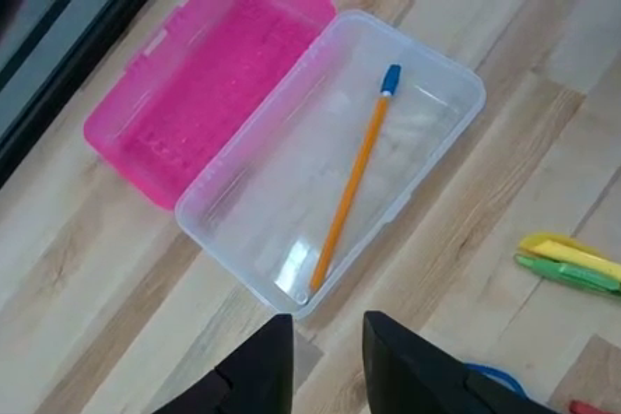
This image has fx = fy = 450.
Looking down the gripper's axis, the fingertips are behind the blue eraser cap by 0.284m.
For alignment with the blue eraser cap, the direction of travel is right.
To be aimed dead at the blue eraser cap, I should move in my camera view up.
